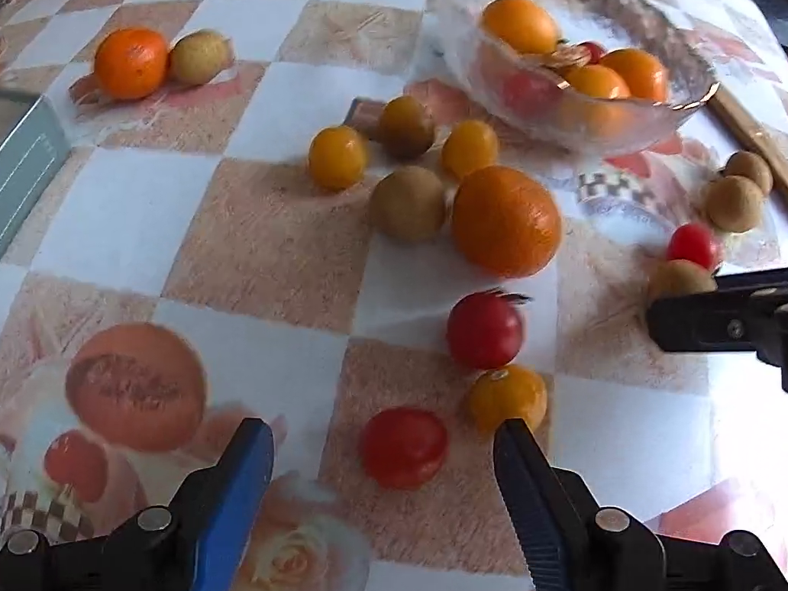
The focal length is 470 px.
Any idea how wide the red cherry tomato located at (404, 444) is?
2.2cm
How far does the camera sit from the red cherry tomato located at (404, 444)?
11.4cm
